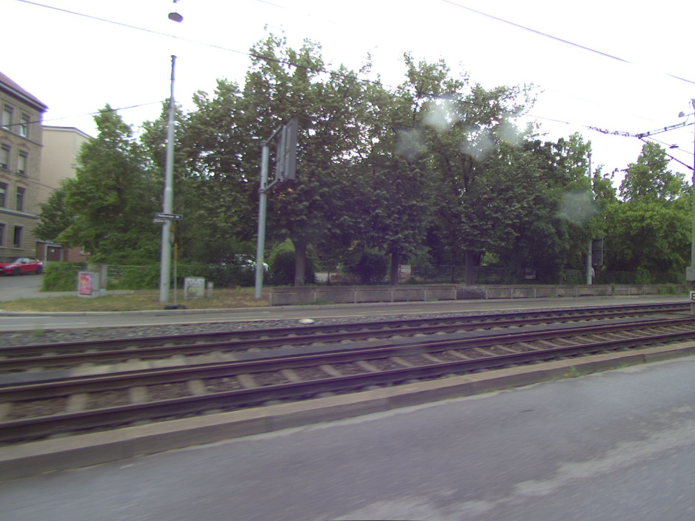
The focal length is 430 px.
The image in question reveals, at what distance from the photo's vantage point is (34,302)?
697 inches

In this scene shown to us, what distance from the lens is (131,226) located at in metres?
26.4

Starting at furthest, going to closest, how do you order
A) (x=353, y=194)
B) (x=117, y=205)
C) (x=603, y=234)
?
(x=603, y=234) > (x=117, y=205) > (x=353, y=194)

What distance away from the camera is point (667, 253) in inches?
1380

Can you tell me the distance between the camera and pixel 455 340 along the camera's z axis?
8343mm

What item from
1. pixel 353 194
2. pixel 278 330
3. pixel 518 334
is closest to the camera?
pixel 518 334

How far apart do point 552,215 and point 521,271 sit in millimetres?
9592

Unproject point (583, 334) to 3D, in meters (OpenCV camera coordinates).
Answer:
(5.75, 1.75, 10.02)

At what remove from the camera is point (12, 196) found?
135ft

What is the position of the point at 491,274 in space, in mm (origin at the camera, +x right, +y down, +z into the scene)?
(12595, 1155, 36430)

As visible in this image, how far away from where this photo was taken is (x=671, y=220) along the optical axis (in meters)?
34.2

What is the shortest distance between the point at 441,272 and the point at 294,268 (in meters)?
16.4

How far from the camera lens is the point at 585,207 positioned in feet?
96.4

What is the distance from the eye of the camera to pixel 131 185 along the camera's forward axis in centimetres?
2590

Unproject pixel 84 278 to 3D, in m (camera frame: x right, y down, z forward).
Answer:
(-11.37, 0.77, 19.51)

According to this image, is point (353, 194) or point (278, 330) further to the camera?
point (353, 194)

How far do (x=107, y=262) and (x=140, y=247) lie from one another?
1811 millimetres

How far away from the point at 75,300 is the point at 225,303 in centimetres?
584

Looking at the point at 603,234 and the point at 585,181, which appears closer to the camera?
the point at 585,181

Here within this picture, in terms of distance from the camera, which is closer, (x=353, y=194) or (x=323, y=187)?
(x=323, y=187)

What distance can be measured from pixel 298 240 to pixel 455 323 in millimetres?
13735

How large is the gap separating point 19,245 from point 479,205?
41.7m

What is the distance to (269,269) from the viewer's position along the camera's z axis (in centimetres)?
2653
